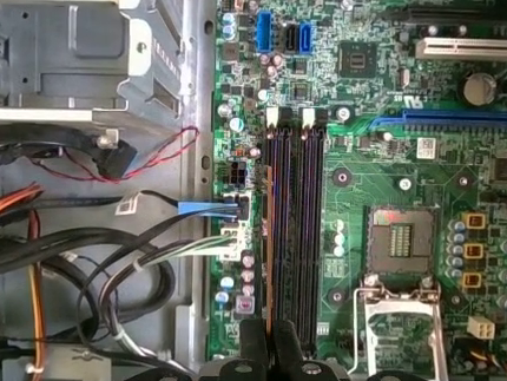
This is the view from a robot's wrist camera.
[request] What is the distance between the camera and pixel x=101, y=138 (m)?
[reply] 0.220
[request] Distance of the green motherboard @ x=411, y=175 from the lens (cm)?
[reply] 29.0
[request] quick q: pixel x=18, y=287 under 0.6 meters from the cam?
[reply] Yes.
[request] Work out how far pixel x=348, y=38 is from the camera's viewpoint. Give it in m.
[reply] 0.282
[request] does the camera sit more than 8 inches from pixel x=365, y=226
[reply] Yes.
